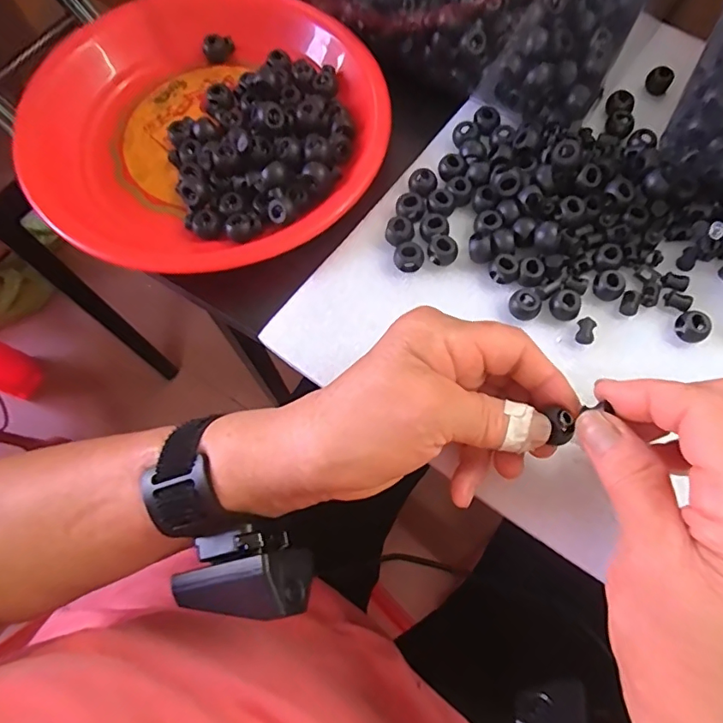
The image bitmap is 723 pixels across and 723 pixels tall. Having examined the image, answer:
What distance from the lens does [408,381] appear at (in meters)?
0.205

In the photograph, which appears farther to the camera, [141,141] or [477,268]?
[141,141]

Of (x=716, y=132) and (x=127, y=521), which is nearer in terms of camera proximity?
(x=127, y=521)

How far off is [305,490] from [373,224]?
17.8 cm

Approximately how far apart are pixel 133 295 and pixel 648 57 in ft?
3.960

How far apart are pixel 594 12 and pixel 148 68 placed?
0.999ft

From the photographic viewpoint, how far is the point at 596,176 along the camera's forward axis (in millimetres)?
302

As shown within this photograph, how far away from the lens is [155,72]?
15.23 inches

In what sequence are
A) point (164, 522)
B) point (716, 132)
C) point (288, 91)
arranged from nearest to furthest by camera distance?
point (164, 522) < point (716, 132) < point (288, 91)

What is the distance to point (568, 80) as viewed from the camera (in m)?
0.321

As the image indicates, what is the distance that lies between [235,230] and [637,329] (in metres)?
0.245

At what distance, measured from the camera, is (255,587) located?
0.233 meters

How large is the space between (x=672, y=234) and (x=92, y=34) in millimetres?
400

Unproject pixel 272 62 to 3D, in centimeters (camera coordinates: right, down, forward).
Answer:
(-6.1, -20.9, 37.4)

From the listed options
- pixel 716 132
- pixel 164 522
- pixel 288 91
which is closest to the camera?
pixel 164 522

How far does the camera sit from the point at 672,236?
305 mm

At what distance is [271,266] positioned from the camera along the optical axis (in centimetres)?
30.5

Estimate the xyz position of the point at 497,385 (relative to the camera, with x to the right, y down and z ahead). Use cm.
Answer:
(6.8, 1.2, 25.3)

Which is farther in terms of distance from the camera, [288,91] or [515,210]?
[288,91]

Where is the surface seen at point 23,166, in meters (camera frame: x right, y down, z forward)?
(-0.204, -0.118, 0.332)

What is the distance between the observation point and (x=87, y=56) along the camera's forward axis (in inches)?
14.34

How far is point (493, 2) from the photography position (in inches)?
13.13

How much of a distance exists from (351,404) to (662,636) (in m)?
0.135
